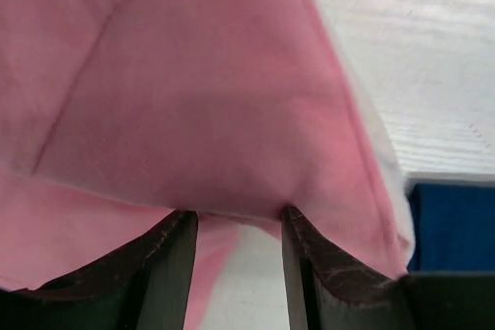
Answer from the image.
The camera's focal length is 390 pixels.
Which direction and how far sideways to align the fingertips with the navy cloth at pixel column 470, row 227?
[A] left by 10.3 cm [B] right by 10.3 cm
B
Along the gripper's forward direction, how far do the fingertips have left to the navy cloth at pixel column 470, row 227?
0.8 cm
